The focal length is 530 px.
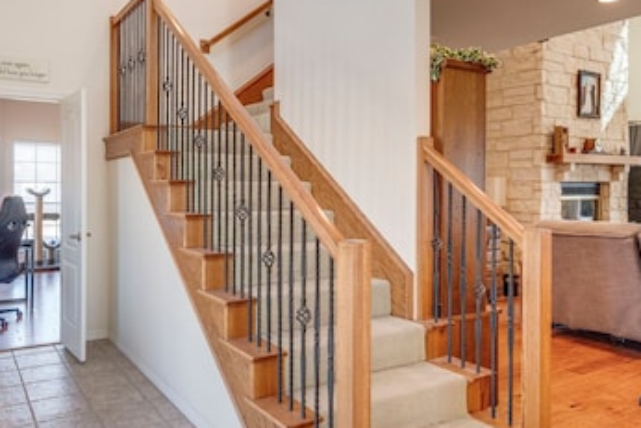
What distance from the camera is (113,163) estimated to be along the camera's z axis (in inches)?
162

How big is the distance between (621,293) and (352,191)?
8.30ft

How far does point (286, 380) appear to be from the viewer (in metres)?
2.47

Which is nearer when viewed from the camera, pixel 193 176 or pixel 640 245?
pixel 193 176

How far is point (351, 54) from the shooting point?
3.41 meters

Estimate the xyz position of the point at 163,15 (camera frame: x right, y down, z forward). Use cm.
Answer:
(-104, -131, 328)

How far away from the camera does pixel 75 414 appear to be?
2.92 m

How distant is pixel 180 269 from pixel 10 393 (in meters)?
1.44

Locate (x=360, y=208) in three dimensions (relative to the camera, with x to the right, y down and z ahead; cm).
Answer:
(23, -4, 341)

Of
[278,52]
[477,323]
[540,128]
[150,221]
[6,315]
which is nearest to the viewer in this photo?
[477,323]

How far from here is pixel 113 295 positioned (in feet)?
14.2

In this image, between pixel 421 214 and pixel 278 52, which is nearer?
pixel 421 214

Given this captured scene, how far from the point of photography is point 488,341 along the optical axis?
3.40m

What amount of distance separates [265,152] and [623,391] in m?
2.94

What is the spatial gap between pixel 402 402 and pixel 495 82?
236 inches

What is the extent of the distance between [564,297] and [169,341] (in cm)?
348

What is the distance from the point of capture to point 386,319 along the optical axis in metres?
3.12

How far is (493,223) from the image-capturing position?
2.68m

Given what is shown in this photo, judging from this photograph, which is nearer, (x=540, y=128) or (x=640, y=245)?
(x=640, y=245)

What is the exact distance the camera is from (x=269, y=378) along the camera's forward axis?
238 cm

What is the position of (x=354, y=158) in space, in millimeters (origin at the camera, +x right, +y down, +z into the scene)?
(198, -365, 3439)

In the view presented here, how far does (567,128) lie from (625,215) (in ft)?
6.61

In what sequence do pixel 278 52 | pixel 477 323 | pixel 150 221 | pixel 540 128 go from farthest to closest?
pixel 540 128 > pixel 278 52 > pixel 150 221 > pixel 477 323
